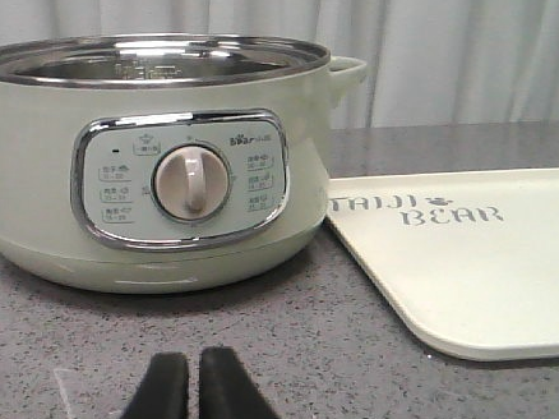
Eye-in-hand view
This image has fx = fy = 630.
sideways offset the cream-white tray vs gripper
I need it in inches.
right: 8.1
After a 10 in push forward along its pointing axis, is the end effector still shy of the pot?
No.
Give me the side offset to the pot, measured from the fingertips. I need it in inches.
left: 0.7
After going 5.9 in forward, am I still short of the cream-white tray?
Yes.
